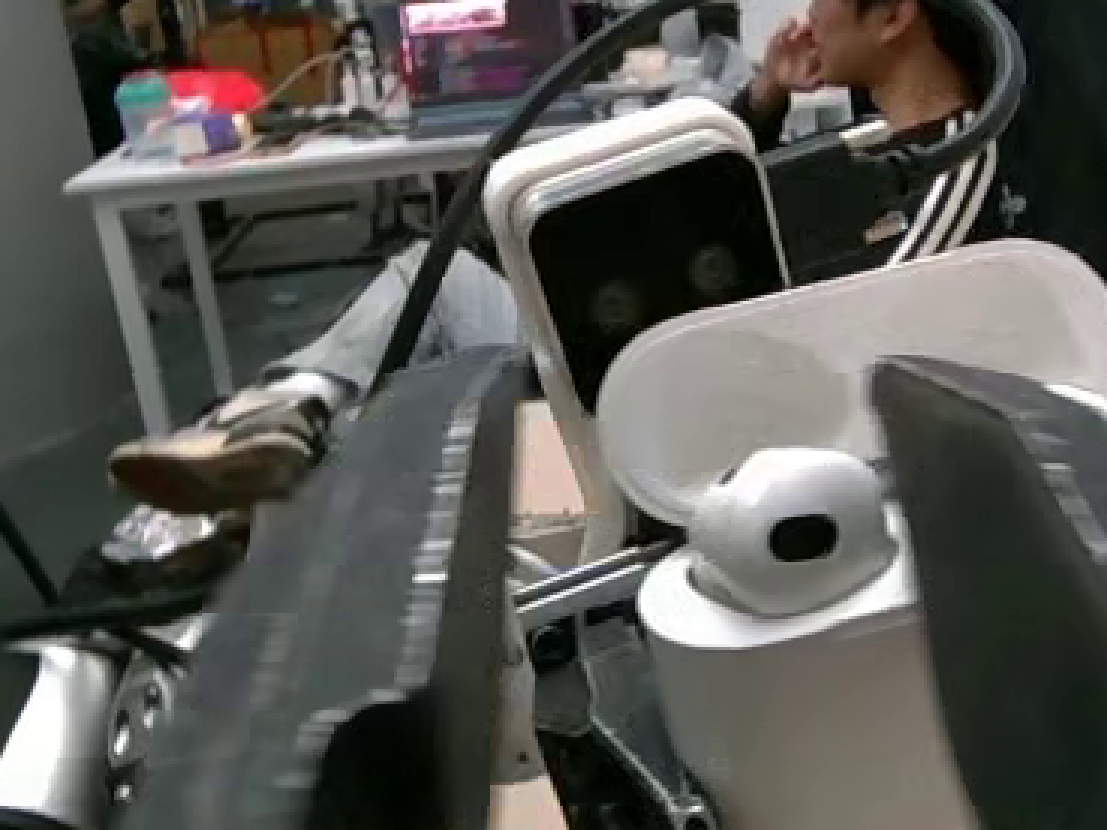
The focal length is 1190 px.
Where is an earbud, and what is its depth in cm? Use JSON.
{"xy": [792, 536], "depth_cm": 13.7}
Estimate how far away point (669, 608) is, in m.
0.14
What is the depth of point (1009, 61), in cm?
23.2
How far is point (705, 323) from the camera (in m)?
0.16
